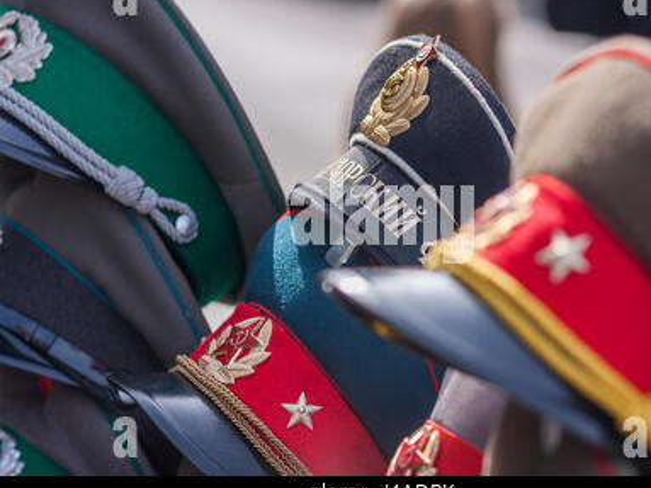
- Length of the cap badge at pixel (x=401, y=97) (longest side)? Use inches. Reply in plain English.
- The estimate for the length of the cap badge at pixel (x=401, y=97) is 2.7 inches.
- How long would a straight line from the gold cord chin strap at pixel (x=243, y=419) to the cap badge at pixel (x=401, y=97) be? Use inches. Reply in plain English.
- Between the gold cord chin strap at pixel (x=243, y=419) and the cap badge at pixel (x=401, y=97), the distance is 7.6 inches.
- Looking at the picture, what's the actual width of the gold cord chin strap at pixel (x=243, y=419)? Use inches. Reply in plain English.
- The width across the gold cord chin strap at pixel (x=243, y=419) works out to 0.5 inches.
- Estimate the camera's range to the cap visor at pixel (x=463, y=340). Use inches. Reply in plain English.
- The range from the camera to the cap visor at pixel (x=463, y=340) is 23.8 inches.
